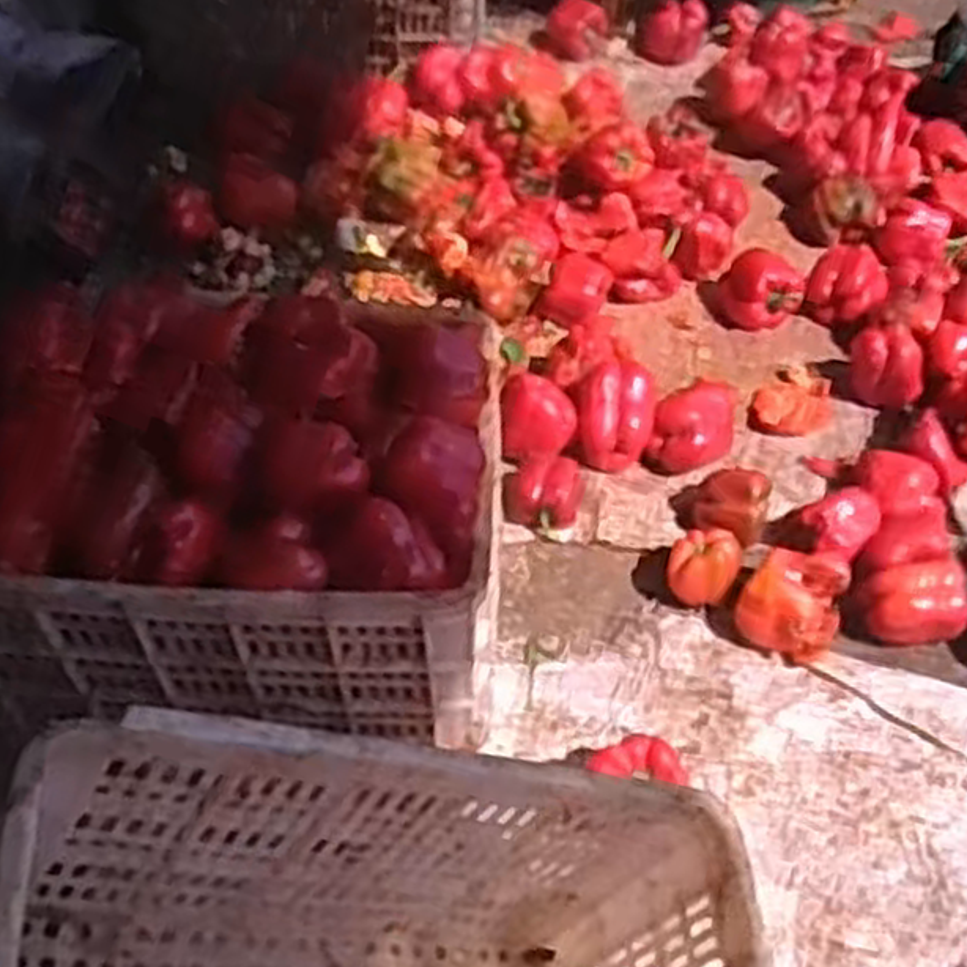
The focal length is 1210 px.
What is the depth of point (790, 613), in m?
1.30
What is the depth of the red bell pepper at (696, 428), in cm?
149.4
